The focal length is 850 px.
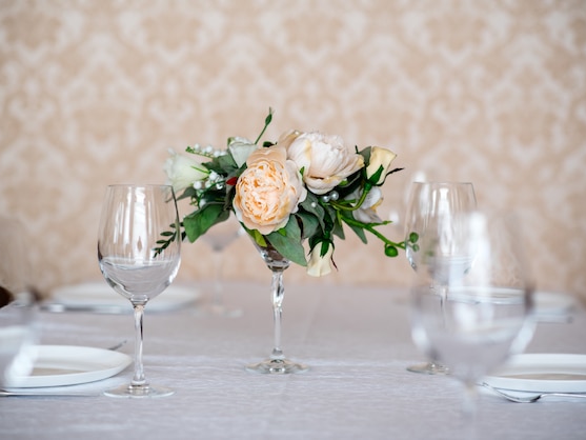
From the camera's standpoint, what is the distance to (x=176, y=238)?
105cm

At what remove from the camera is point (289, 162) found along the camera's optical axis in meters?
1.16

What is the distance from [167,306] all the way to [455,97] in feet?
4.81

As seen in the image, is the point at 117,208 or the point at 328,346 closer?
the point at 117,208

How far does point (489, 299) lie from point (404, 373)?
0.47m

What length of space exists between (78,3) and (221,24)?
523 millimetres

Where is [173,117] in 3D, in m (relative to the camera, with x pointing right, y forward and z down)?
(-0.42, 2.96, -0.36)

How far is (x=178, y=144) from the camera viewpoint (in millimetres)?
2968

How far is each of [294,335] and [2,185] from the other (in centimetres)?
189

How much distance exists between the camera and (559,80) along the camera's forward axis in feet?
9.31

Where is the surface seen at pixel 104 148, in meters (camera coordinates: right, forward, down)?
(-0.66, 3.00, -0.25)

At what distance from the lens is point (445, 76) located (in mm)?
2862

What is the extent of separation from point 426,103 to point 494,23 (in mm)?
348

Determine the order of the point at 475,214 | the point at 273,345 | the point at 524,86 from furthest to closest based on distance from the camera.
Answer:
the point at 524,86 > the point at 273,345 > the point at 475,214

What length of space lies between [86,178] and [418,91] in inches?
47.3

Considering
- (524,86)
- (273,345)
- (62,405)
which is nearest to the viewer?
(62,405)

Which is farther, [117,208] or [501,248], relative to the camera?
[117,208]

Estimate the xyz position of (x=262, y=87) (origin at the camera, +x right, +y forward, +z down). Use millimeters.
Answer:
(-105, 2922, -454)

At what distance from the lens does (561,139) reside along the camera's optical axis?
2.84 metres

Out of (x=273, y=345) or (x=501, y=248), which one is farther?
(x=273, y=345)

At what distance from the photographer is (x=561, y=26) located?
9.28 ft

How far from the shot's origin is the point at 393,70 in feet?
9.45

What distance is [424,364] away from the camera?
125 centimetres
